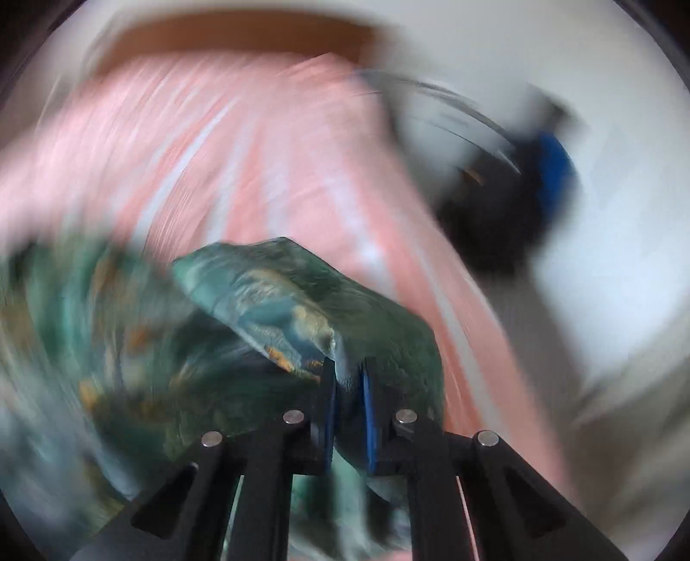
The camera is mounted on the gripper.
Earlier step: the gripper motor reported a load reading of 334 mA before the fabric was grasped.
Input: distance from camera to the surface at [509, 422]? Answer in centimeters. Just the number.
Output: 21.9
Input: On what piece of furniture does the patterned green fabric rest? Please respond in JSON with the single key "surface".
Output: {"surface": "bed"}
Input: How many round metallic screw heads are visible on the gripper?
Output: Four screw heads.
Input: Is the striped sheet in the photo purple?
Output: No, it is pink.
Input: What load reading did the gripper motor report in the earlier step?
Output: 334 mA
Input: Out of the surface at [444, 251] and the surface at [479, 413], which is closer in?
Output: surface at [479, 413]
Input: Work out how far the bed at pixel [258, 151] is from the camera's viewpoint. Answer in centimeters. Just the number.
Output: 47.8
